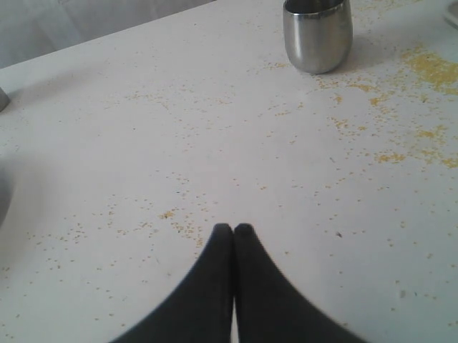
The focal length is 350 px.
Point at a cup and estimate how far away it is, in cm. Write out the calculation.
Pixel: (317, 25)
Edges: (284, 37), (352, 37)
Size in pixels = 352 − 284 = 68 px
Real size ≈ 7.2 cm
Depth = focal length × real size ÷ size in pixels = 350 × 7.2 ÷ 68 = 37.1 cm
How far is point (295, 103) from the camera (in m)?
0.38
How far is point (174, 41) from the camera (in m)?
0.58
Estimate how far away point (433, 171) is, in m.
0.27
